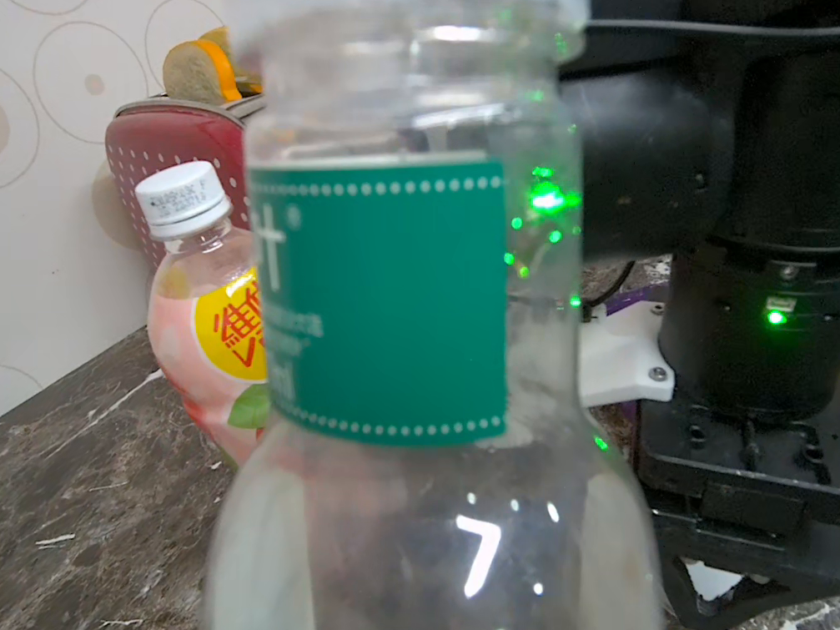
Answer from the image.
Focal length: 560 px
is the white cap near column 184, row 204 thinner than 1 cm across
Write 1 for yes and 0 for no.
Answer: 0
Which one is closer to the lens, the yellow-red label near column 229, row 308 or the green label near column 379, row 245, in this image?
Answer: The green label
